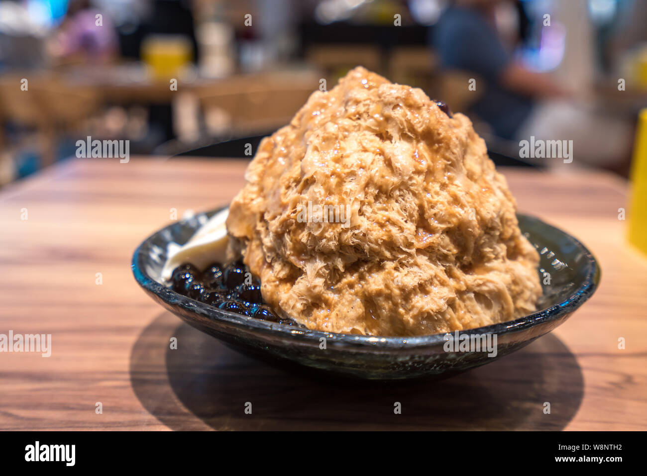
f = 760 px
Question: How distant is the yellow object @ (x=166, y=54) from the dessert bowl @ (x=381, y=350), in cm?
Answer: 143.1

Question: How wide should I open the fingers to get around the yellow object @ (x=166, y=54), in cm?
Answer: 11.0

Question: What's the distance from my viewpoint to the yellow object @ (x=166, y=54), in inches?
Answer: 64.7

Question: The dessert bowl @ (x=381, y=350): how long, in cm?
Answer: 20.3

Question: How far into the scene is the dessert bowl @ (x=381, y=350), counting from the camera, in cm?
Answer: 33.3

